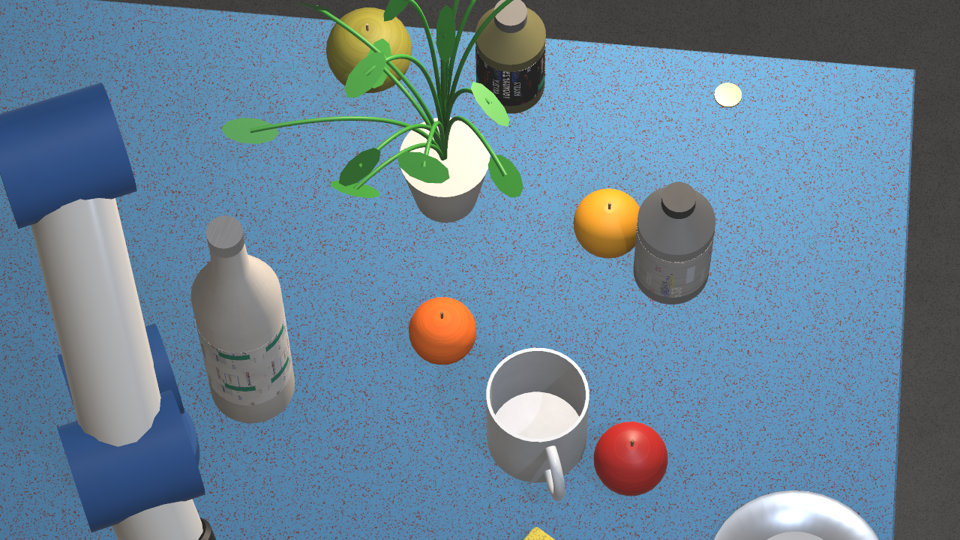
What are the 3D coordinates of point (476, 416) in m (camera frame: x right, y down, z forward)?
(-0.003, 0.131, 2.696)

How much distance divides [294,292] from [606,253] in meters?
0.287

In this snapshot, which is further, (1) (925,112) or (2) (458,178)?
(1) (925,112)

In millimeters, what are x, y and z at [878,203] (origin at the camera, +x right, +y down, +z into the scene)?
(368, -61, 2788)

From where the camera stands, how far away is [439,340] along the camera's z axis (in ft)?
8.773

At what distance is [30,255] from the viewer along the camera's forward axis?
9.092 ft

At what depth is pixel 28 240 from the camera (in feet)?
9.115

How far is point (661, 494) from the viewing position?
104.77 inches

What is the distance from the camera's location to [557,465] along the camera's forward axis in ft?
8.493

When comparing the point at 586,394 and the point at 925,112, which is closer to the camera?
the point at 586,394

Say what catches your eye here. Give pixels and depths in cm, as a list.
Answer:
- coin (727,94): 283.8 cm
- mug (538,416): 269.1 cm

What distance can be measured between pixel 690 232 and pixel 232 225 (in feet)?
1.426

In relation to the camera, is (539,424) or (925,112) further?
(925,112)

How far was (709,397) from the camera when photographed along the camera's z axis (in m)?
2.702

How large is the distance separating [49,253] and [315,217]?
2.320 feet

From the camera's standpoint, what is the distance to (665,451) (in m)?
2.634

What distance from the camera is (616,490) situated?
2632 mm

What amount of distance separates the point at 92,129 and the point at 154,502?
0.281 m
